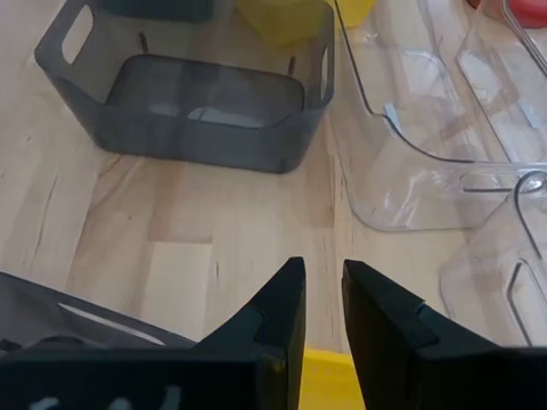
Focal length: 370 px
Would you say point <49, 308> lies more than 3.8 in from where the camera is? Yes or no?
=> yes
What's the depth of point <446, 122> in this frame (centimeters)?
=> Point <446, 122> sits about 36.8 cm away.
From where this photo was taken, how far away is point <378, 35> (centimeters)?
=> 43.0 cm, roughly.
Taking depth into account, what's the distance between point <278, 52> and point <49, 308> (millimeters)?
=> Around 292 mm, point to point.
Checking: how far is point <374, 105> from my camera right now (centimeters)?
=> Looks like 36.9 cm.
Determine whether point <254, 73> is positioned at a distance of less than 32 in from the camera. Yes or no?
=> yes
